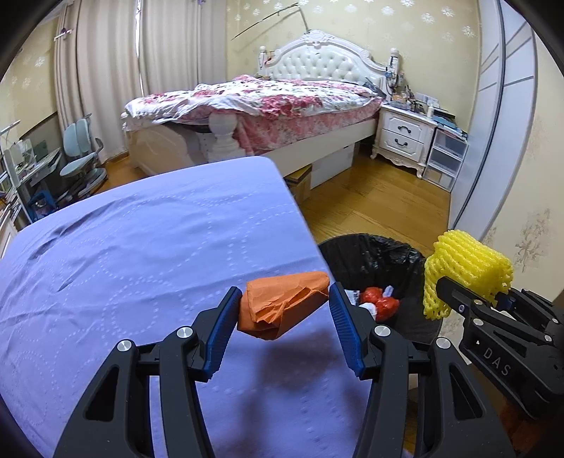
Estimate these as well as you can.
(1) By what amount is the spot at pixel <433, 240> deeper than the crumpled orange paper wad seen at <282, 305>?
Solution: Roughly 96.5 cm.
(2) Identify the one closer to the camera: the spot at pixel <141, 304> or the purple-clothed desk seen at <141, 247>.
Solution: The spot at pixel <141, 304>.
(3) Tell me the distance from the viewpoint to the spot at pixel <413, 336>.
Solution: Roughly 28.3 cm.
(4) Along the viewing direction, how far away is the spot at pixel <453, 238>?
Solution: Roughly 13.0 cm.
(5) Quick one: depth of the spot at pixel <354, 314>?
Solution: Roughly 8.4 cm.
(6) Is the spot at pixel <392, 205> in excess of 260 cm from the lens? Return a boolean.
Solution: False
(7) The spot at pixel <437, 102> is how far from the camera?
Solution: Roughly 139.4 cm.
